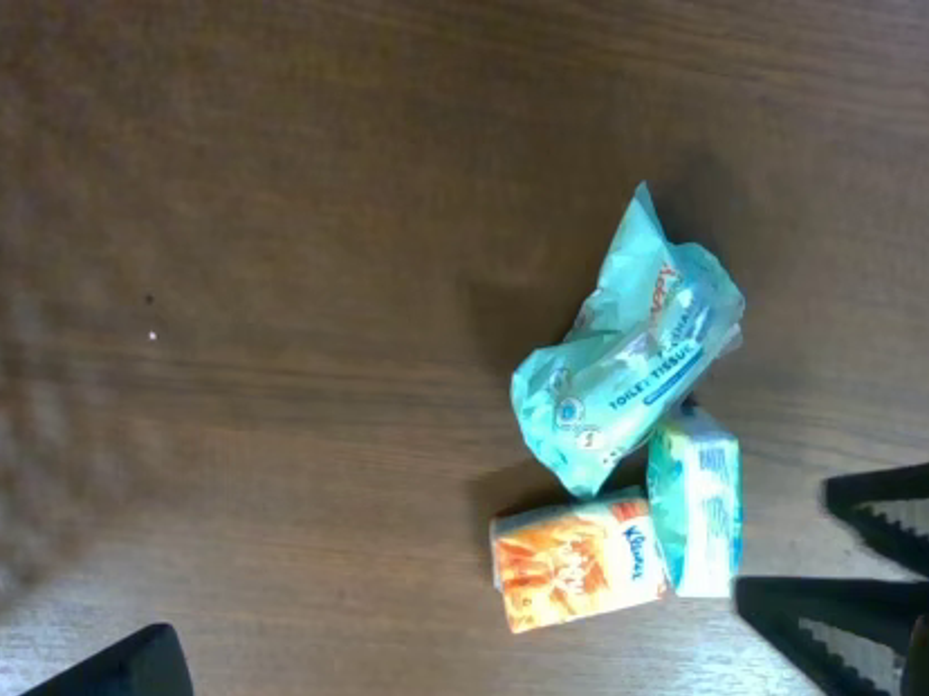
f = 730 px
Moving sideways at a steady speed, the white-and-green tissue pack located at (696, 515) would exit the picture quickest by heading which way, left or right?
right

To slide the white-and-green tissue pack located at (696, 515) away from the centre of the photo, which side of it should I push, left or right?
left

